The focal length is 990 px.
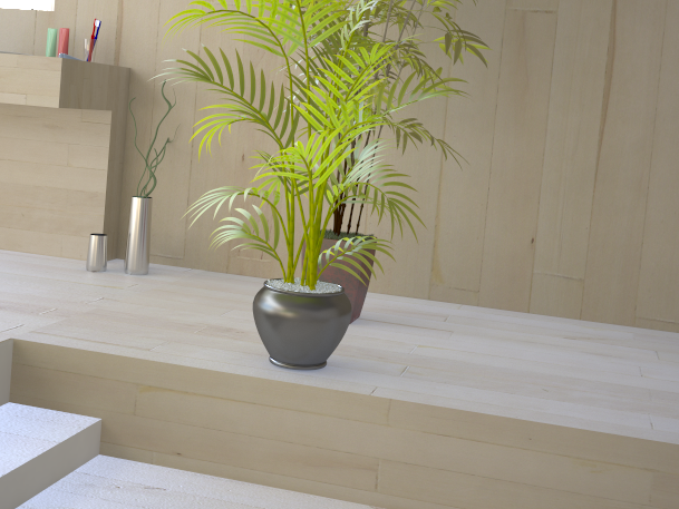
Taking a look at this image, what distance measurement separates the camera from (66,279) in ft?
11.4

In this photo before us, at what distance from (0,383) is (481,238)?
1790 mm

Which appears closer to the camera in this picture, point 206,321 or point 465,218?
point 206,321

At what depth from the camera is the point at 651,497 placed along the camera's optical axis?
2251 mm

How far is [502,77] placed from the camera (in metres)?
3.54

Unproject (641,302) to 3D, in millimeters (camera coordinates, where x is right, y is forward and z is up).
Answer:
(1063, 3519, -166)

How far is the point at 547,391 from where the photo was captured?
257cm

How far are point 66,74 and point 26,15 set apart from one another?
74 cm

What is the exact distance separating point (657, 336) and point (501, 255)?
1.97ft

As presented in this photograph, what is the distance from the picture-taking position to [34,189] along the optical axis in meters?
3.92

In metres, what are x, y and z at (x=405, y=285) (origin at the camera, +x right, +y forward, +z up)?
(0.25, 3.72, -0.11)

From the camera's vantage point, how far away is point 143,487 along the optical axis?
2400 mm

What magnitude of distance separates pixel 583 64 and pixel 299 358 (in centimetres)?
165

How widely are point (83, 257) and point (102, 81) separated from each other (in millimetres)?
707

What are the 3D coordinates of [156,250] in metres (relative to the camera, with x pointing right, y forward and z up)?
(-0.73, 3.96, 0.02)

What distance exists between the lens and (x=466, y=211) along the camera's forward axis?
11.9 feet

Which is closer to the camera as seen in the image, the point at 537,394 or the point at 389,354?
the point at 537,394

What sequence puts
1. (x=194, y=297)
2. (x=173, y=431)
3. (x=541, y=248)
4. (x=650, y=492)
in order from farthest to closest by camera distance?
(x=541, y=248) > (x=194, y=297) > (x=173, y=431) > (x=650, y=492)

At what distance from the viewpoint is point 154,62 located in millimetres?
3869

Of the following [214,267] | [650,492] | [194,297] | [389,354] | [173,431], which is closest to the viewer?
[650,492]

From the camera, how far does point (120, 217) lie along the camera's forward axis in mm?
3982

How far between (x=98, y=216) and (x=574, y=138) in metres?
1.84
